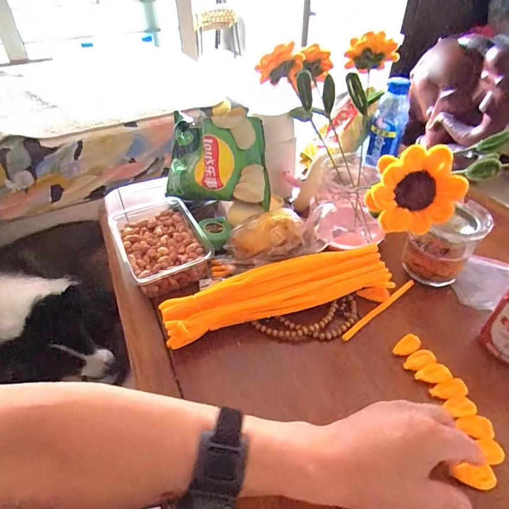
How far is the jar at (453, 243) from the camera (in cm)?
51.7
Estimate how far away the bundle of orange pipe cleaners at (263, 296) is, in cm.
47.6
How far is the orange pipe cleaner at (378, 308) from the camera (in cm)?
48.7
